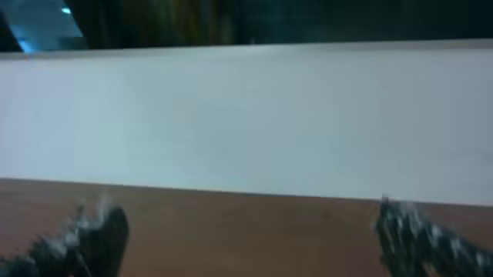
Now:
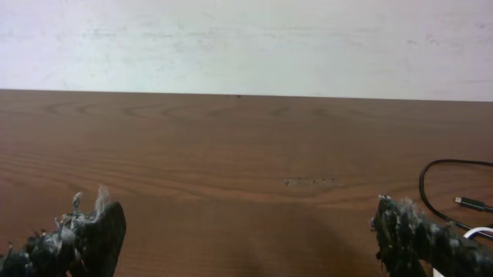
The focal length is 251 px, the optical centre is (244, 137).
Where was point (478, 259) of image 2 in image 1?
on the gripper
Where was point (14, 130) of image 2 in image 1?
[41, 220]
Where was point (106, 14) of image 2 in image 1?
[139, 118]
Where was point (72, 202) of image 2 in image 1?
out of view
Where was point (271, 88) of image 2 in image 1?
[277, 184]
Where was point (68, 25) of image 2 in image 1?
[105, 126]
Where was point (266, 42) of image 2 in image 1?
[273, 145]
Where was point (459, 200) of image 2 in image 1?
out of view
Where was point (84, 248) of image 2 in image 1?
on the gripper
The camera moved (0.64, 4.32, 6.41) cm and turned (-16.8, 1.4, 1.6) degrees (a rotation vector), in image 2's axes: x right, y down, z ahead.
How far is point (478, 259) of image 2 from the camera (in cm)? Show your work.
In image 1: it moves with the camera, so can't triangulate
Estimated depth ≈ 5.7 cm
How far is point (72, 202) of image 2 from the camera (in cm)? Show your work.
In image 1: out of view, so can't triangulate
Estimated depth ≈ 32.3 cm
